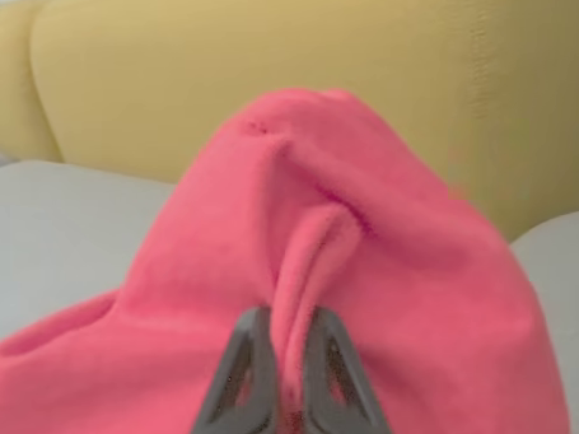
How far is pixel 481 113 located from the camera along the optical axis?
2.257ft

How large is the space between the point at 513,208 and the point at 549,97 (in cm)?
13.4

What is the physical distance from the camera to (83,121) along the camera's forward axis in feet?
4.385

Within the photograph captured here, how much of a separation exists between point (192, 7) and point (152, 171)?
1.154 ft

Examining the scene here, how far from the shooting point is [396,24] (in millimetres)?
702

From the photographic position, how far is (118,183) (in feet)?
3.527

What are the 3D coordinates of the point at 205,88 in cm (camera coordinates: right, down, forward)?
(-13.0, -19.7, 98.6)

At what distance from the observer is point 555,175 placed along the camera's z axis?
0.786 metres

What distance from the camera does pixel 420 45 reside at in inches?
27.18

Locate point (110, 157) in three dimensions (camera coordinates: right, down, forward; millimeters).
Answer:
(-372, -122, 1304)

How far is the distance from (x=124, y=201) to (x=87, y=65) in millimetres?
405

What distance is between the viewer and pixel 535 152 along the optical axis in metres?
0.739

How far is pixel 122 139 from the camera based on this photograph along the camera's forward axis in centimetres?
123.9

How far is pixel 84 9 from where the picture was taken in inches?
48.15

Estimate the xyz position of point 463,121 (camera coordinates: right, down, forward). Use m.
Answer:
(0.191, -0.103, 0.694)
